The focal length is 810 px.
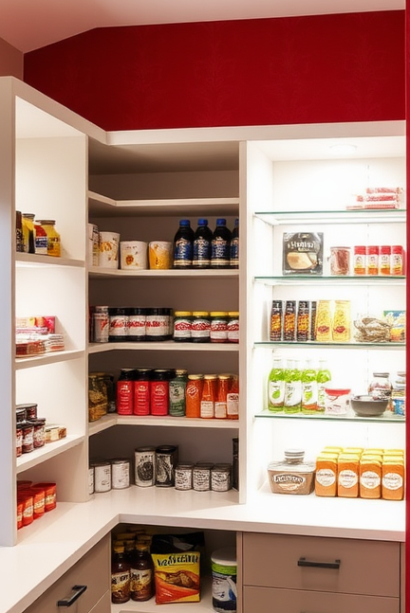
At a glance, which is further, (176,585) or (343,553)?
(176,585)

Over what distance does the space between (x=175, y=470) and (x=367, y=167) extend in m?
1.36

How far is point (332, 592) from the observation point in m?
2.37

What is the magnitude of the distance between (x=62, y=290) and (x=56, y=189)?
0.34 meters

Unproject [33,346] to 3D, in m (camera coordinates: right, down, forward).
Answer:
(-0.50, 0.12, 2.51)

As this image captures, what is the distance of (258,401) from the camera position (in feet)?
9.42

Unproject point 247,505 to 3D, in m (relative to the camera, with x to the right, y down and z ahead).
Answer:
(0.14, 0.67, 2.67)

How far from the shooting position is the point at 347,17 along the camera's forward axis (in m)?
3.15

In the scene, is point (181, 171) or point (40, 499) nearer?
point (40, 499)

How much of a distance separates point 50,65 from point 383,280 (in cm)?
171

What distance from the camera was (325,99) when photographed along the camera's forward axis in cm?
314

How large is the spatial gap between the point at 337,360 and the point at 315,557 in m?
0.84

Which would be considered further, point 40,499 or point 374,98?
point 374,98

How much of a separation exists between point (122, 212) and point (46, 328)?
2.52 feet

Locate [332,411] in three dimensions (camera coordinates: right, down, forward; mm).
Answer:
(446, 368, 2781)

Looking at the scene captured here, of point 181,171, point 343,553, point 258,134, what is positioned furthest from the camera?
point 181,171

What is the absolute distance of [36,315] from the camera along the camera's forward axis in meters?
2.86

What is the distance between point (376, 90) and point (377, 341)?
101cm

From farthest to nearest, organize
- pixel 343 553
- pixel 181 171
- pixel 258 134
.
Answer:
pixel 181 171 > pixel 258 134 > pixel 343 553

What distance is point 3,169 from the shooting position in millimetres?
2324

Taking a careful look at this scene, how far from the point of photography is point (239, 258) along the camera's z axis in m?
2.81

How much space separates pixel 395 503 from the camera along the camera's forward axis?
2.61 m

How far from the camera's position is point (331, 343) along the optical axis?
2.78m
